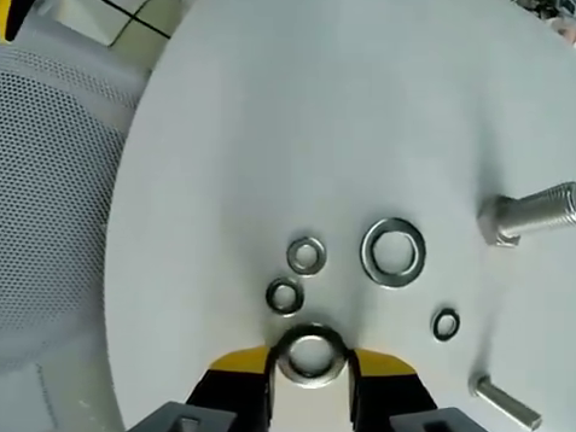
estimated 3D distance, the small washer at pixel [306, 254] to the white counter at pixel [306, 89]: 10.0cm
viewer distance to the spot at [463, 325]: 11.1cm
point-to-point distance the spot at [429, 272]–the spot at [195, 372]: 14.5cm
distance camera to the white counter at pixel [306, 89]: 14.7cm
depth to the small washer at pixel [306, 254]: 12.8cm
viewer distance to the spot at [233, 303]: 12.8cm
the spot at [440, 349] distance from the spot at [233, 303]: 11.8cm
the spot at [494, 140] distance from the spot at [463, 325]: 12.5cm
